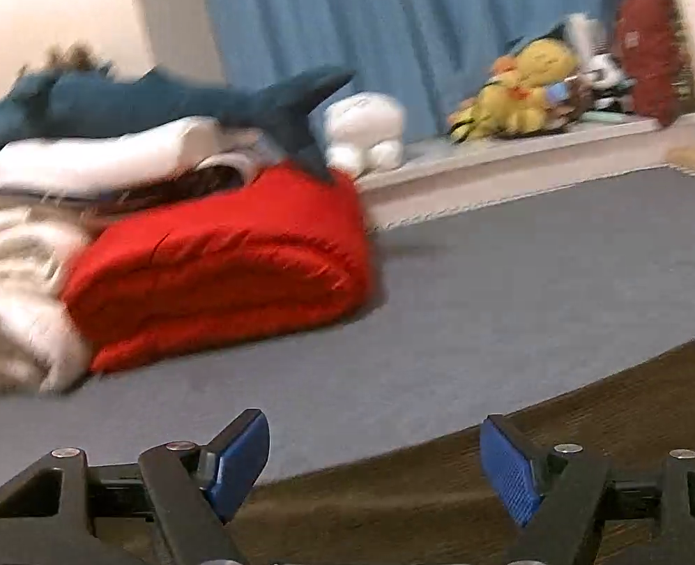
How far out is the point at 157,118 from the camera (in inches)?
40.75

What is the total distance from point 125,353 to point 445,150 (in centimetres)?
102.7

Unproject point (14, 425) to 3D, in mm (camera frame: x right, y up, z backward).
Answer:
(-678, -278, -874)

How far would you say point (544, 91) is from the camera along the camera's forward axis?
135.4cm

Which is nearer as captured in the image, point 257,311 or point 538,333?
point 538,333

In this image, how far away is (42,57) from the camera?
130.8cm

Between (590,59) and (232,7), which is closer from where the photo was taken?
(590,59)

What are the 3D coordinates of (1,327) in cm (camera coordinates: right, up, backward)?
(-73.8, -8.7, -93.5)

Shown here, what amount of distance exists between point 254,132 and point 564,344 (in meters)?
0.731

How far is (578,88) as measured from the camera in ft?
4.441

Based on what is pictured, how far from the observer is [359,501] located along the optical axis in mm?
461

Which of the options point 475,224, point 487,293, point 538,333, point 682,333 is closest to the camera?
point 682,333

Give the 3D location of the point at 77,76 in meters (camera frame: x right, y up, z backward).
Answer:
(-0.669, 0.509, -1.094)

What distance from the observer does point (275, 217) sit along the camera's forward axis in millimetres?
870

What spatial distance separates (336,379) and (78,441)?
1.455 feet

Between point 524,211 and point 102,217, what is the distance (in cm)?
95.0

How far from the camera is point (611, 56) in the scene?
1.280 m

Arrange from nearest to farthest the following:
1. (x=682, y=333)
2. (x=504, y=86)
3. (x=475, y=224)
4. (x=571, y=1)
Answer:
1. (x=682, y=333)
2. (x=475, y=224)
3. (x=504, y=86)
4. (x=571, y=1)

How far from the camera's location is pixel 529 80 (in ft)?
4.516

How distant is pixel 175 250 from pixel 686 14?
138.0 cm

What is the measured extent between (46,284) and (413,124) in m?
1.420

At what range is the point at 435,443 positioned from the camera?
508 mm

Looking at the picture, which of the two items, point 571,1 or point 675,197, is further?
point 571,1
